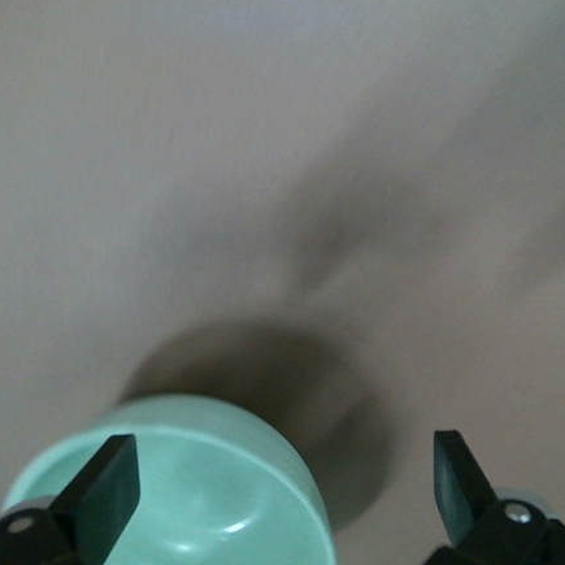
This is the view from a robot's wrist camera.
how far forward along the tool axis is the green bowl near (x=230, y=496) relative to the finger tips
Round it. Tell me briefly. -> About 3 in.
Before grasping the green bowl near (x=230, y=496), does the gripper need to go left? -> yes
